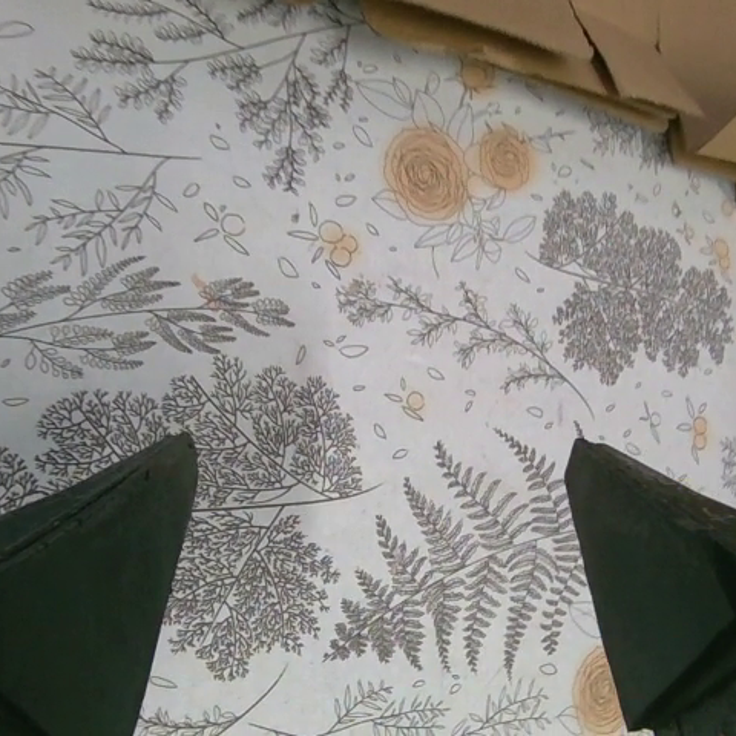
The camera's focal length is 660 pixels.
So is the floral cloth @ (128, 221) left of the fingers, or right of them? left
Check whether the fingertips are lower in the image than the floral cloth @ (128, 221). yes
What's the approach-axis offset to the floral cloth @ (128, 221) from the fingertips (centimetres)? 9.6
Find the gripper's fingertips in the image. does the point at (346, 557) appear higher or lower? lower
